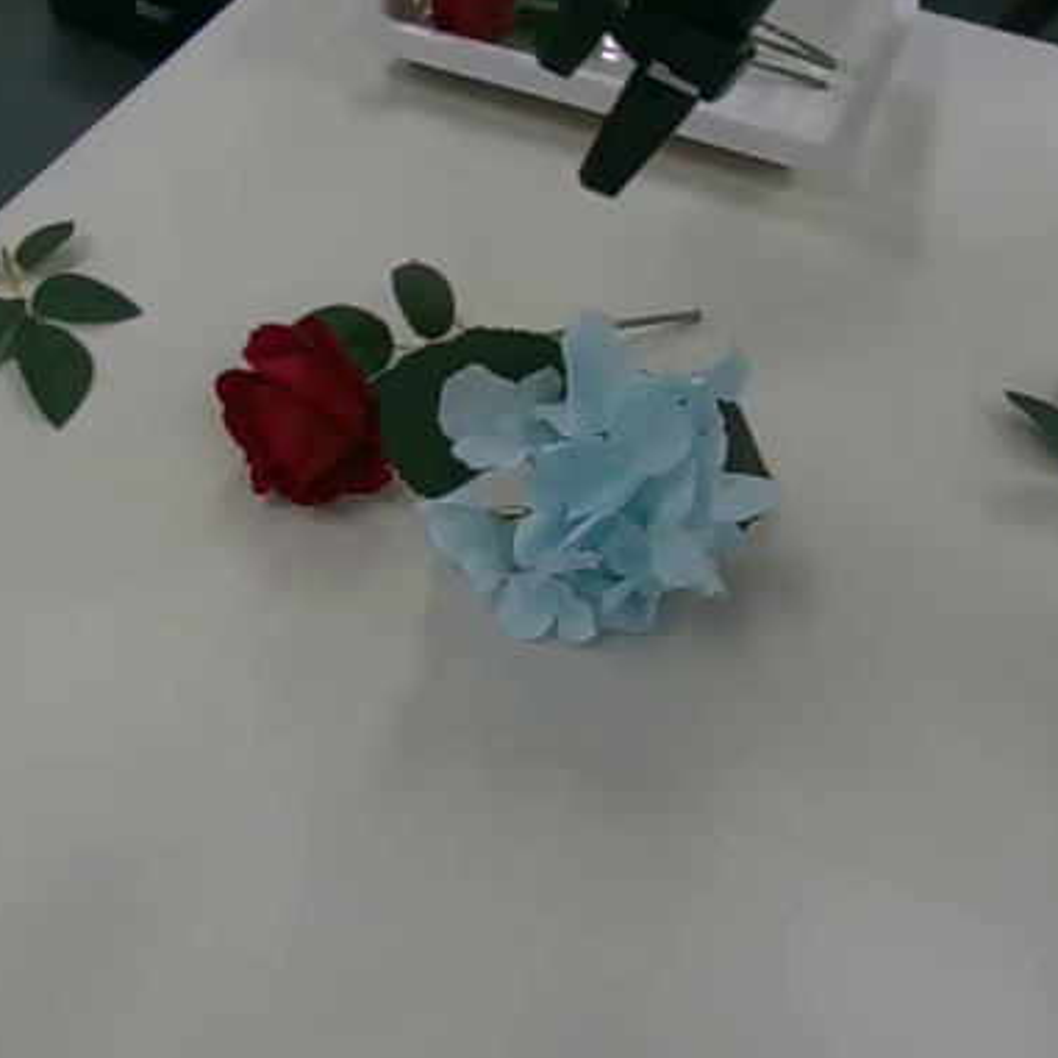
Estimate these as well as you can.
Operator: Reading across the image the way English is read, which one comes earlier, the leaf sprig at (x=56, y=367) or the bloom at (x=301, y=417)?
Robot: the leaf sprig
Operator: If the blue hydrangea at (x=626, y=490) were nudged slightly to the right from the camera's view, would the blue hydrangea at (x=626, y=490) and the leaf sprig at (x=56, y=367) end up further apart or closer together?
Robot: further apart
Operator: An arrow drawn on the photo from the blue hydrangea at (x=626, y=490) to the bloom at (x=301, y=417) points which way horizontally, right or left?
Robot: left
